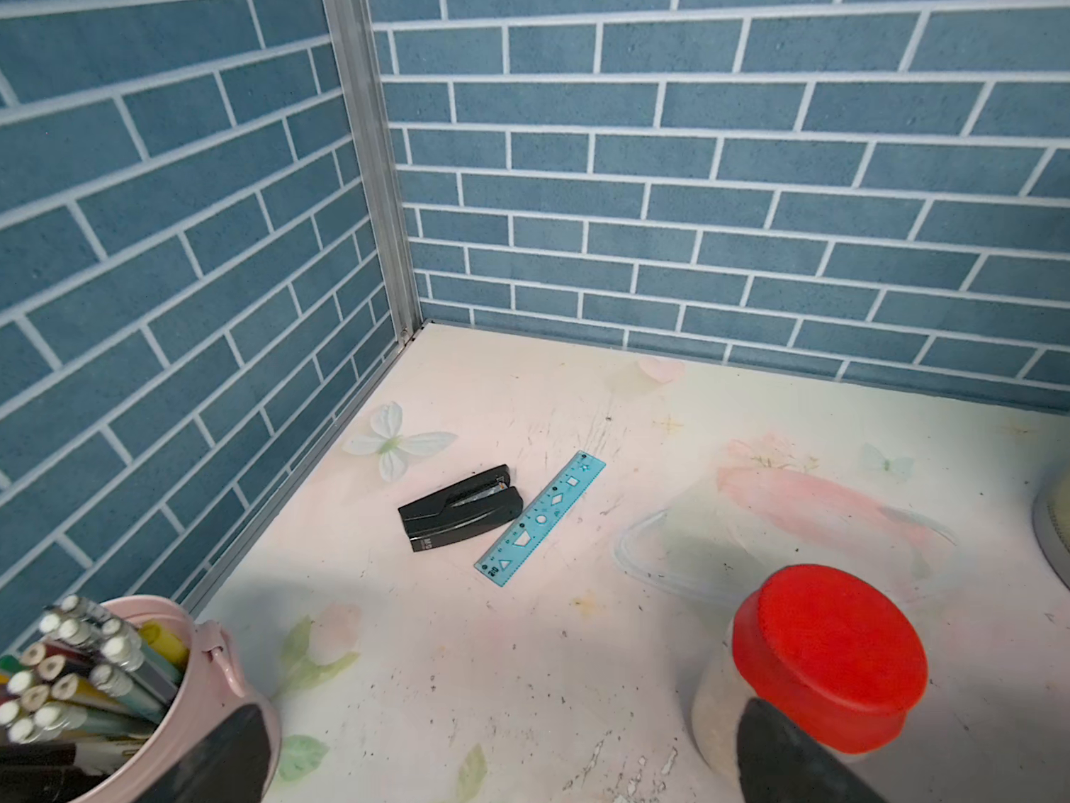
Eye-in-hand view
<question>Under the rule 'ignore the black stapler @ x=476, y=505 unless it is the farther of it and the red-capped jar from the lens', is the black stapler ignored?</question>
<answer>No</answer>
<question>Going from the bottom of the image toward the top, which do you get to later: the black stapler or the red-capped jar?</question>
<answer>The black stapler</answer>
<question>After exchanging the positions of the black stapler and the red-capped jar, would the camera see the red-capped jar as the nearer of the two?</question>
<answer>No</answer>
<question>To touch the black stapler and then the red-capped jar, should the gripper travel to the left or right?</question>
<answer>Right</answer>
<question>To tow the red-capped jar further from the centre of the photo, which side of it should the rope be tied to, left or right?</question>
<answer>Right</answer>
